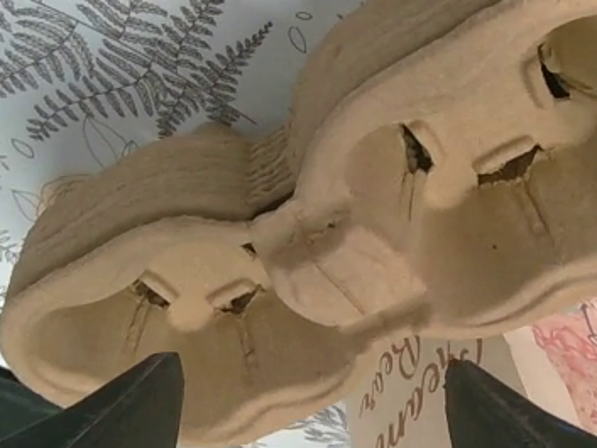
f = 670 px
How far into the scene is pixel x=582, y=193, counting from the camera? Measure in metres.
0.202m or so.
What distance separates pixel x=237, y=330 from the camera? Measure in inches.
9.9in.
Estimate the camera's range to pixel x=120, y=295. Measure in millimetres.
Approximately 233mm.
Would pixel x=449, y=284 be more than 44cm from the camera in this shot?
No
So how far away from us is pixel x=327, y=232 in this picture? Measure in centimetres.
It's 18.1cm away.
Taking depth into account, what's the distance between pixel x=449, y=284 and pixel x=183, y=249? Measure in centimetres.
Around 9.1cm, point to point.
